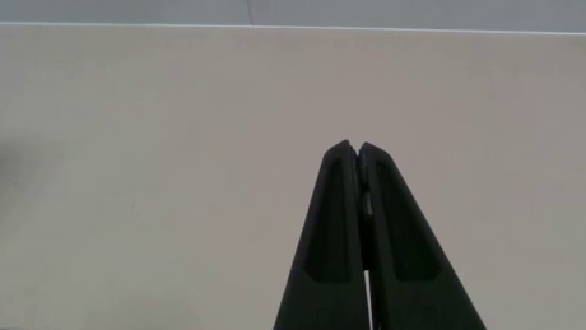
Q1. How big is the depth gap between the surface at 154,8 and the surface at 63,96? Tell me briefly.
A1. By about 22.4cm.

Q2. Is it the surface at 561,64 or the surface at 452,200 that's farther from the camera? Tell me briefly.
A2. It would be the surface at 561,64.

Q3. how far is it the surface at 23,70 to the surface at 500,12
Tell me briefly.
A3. Best guess: 72.4cm.

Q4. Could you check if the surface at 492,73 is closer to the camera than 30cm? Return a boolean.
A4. False

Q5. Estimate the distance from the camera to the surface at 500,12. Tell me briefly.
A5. I'd estimate 65.9cm.

